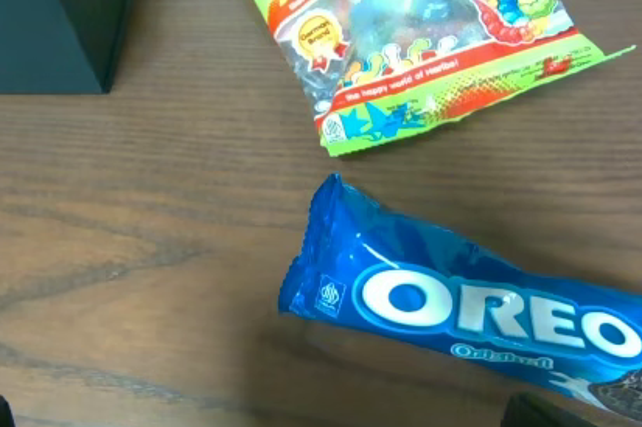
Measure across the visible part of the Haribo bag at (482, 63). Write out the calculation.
Physical size ≈ 14.1 cm
Edges: (289, 63), (599, 63)
Size in pixels = 599 − 289 = 310 px
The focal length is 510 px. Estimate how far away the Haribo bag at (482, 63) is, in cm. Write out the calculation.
Depth = focal length × physical size / size in pixels = 510 × 14.1 / 310 = 23.2 cm
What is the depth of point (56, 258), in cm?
22.7
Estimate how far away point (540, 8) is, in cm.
23.0
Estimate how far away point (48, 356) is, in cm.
20.9
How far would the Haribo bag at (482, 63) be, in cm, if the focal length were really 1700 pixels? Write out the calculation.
Depth = focal length × physical size / size in pixels = 1700 × 14.1 / 310 = 77.3 cm
